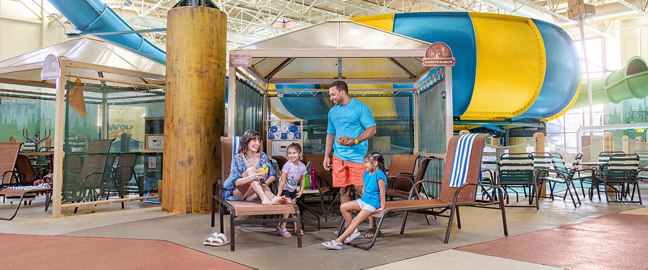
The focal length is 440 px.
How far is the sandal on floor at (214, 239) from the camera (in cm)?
367.3
